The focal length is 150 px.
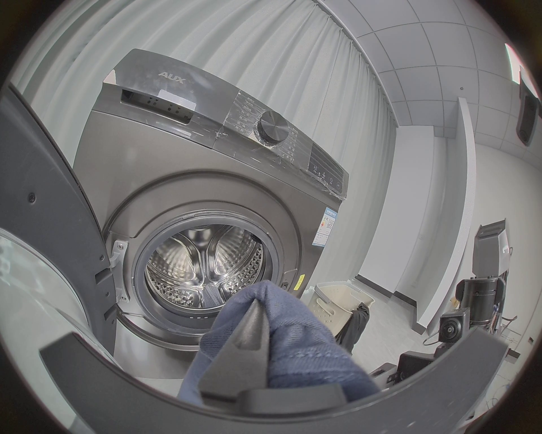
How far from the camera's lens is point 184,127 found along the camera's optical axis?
0.574 feet

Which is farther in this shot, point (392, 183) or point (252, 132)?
point (392, 183)

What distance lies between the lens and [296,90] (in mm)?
784

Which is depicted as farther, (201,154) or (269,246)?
(269,246)

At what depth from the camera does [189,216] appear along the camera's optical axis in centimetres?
22.1

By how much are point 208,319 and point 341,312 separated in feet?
1.823

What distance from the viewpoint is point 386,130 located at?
5.566ft

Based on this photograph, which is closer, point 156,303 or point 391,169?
point 156,303

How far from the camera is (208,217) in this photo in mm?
235

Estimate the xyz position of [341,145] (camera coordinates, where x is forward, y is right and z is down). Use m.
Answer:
(1.110, 0.612, -0.612)

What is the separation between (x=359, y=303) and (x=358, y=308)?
236 millimetres

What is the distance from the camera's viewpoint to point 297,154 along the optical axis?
0.281 meters

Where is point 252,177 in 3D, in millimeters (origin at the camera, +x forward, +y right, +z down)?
(254, -32, -69)

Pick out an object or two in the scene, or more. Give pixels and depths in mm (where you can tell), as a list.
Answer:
- tiled ceiling (451, 51)
- white wall (395, 215): 1874 mm

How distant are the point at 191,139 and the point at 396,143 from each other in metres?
3.251

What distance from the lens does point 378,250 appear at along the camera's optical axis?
1963 mm

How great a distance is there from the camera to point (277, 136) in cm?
23.5

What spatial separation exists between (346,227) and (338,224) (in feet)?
0.609
